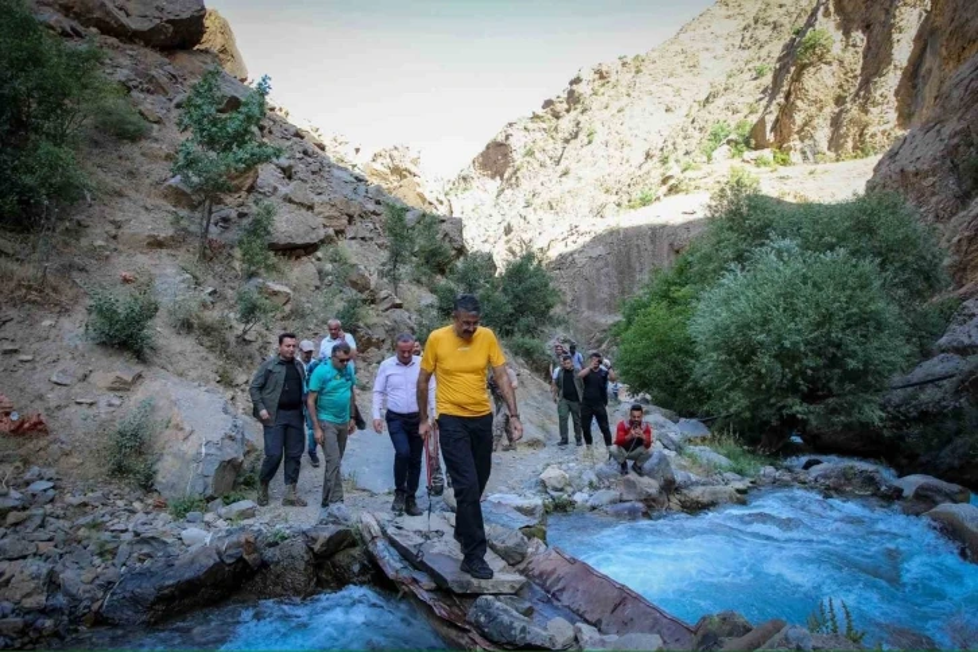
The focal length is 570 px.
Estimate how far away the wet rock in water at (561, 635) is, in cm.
398.5
